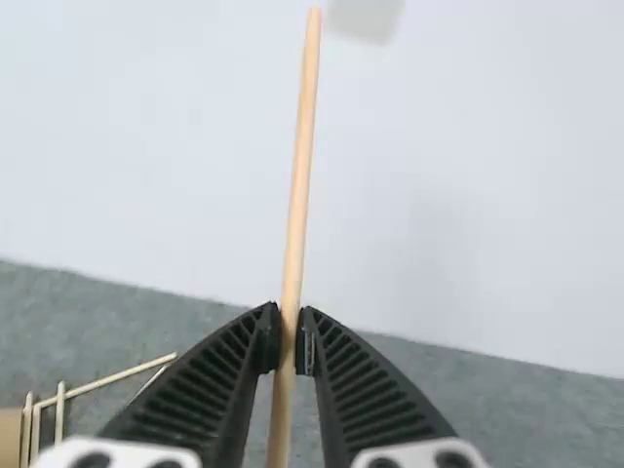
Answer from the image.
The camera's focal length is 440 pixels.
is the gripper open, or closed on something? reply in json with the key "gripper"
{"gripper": "closed"}

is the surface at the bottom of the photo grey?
yes, the surface down there is grey.

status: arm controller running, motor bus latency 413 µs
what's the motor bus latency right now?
the motor bus latency is 413 µs.

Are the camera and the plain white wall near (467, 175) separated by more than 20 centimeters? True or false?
True.

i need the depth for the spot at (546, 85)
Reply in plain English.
The z-distance from the camera to the spot at (546, 85) is 36.7 centimeters.

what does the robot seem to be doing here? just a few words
picking up thin wooden sticks

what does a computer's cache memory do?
it keeps frequently used data close to the processor so it can be reached faster.

